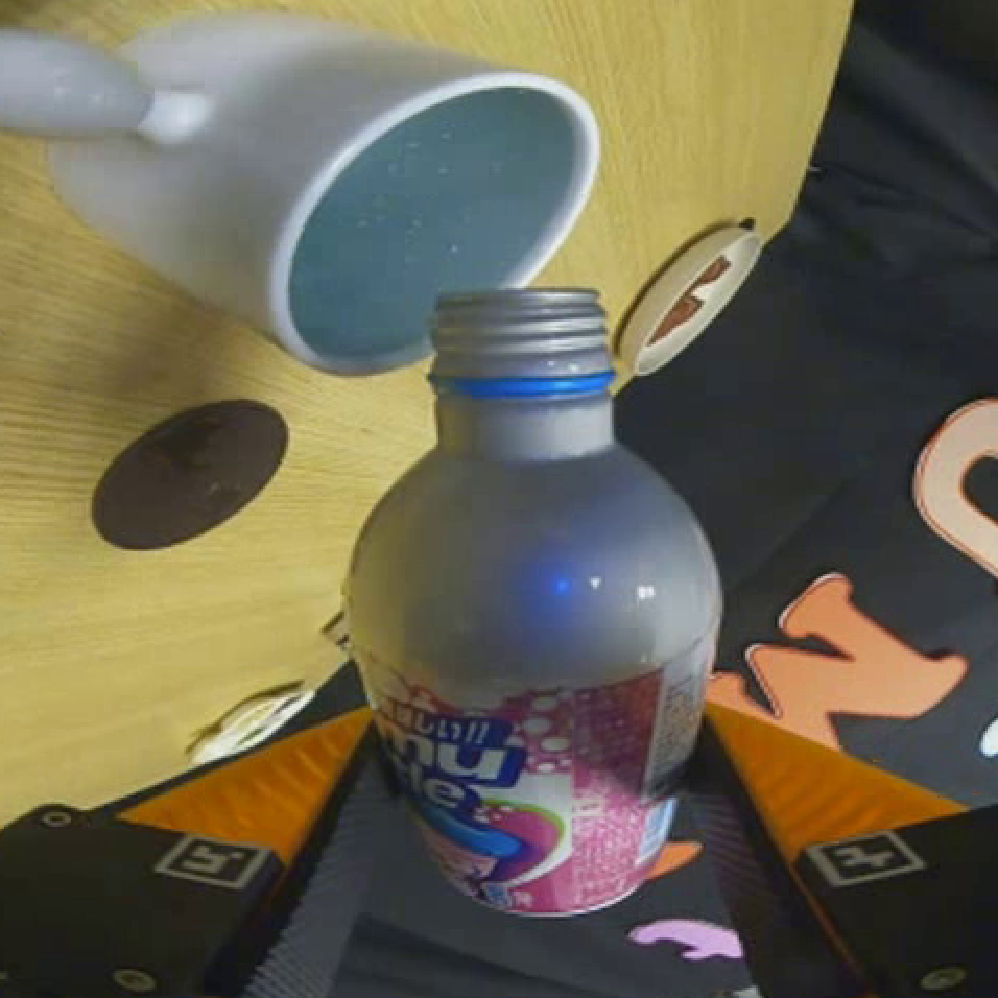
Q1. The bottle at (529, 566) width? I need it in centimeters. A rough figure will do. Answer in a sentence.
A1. The bottle at (529, 566) measures 6 centimeters across.

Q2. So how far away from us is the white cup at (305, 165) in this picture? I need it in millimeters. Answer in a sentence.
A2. The distance from the camera to the white cup at (305, 165) is 90 millimeters.

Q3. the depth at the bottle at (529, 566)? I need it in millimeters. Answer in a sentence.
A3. The camera sees the bottle at (529, 566) at a depth of 97 millimeters.

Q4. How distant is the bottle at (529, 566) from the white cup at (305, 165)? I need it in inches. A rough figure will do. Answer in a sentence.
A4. The actual distance between the white cup at (305, 165) and the bottle at (529, 566) is close to 3 inches.

